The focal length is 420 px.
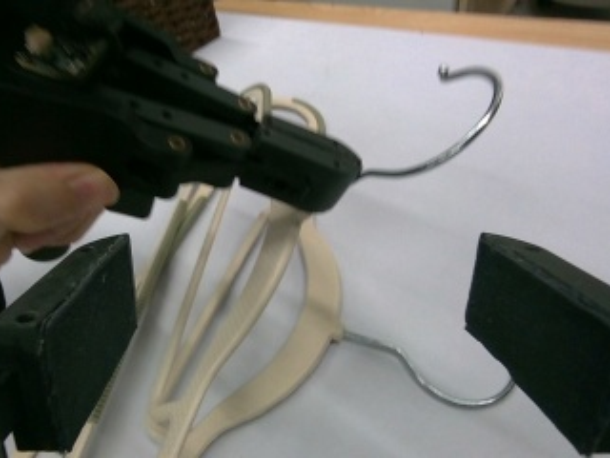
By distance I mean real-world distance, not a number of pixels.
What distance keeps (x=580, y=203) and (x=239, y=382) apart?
21.3 centimetres

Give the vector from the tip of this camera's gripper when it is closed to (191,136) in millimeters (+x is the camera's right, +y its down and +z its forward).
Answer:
(-33, -35, 13)

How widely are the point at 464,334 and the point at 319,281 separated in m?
0.076

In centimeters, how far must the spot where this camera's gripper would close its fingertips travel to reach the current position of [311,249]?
13.6

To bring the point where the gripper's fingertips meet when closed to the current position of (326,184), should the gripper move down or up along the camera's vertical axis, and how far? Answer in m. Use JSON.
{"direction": "up", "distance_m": 0.022}

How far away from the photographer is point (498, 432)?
0.174 metres

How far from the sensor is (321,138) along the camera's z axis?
0.154 meters

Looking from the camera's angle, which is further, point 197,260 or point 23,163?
point 197,260

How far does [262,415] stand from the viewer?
0.188 meters

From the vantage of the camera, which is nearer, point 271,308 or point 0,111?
point 0,111

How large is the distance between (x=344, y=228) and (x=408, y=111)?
13.1 cm

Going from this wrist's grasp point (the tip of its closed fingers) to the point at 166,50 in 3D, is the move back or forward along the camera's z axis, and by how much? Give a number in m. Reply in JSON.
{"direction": "forward", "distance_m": 0.033}

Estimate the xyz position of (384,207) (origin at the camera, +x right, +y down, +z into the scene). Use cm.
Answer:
(4.9, -1.4, 26.9)

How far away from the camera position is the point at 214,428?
18.2 cm

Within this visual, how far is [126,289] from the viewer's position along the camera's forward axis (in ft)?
0.292

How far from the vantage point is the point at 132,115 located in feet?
0.384

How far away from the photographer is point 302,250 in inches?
9.91

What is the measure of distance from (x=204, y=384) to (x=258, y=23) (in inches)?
18.25

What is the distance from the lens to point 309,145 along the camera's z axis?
0.146m

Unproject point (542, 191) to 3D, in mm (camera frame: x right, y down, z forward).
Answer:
(139, -22, 259)

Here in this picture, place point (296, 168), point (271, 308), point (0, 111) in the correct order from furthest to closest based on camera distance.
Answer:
point (271, 308), point (296, 168), point (0, 111)

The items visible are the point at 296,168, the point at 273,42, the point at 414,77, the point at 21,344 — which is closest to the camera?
the point at 21,344

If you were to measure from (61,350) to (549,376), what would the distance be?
86mm

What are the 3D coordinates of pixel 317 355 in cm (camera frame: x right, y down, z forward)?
(0.5, 6.1, 20.1)

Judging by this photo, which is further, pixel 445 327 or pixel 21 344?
pixel 445 327

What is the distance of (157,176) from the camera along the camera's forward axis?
12.6 cm

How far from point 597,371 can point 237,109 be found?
0.403 feet
